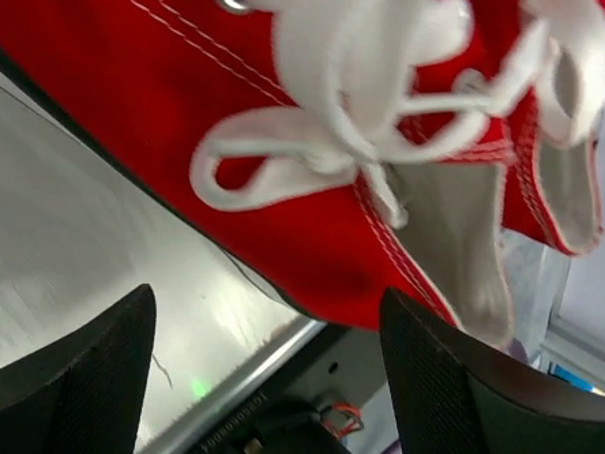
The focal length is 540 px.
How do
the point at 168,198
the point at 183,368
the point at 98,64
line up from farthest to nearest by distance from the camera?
the point at 183,368 > the point at 168,198 > the point at 98,64

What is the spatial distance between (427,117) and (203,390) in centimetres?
14.6

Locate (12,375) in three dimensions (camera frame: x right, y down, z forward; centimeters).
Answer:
(-4.6, 2.3, 8.2)

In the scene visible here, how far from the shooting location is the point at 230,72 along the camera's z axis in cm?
9.7

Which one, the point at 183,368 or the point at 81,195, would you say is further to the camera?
the point at 183,368

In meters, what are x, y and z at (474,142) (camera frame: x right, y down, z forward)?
(0.033, -0.016, 0.105)

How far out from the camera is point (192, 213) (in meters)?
0.118

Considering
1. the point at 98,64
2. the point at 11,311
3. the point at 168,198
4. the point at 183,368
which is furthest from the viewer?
the point at 183,368

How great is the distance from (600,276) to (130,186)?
429mm

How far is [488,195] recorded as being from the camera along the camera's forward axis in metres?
0.135

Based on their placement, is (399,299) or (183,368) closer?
(399,299)

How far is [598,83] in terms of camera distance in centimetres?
11.6

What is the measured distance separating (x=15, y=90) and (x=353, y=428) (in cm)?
24.1

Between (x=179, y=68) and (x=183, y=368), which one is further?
(x=183, y=368)

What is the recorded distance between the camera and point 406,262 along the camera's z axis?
0.146m

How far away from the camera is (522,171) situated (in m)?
0.148

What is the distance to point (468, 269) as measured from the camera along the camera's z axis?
0.157 meters

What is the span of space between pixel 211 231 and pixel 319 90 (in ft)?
0.177

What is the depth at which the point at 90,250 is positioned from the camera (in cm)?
14.1

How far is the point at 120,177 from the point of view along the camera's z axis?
138 millimetres

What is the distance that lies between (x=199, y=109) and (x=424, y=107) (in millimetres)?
41

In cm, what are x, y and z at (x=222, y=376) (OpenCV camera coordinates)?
(-3.1, 5.9, 20.7)
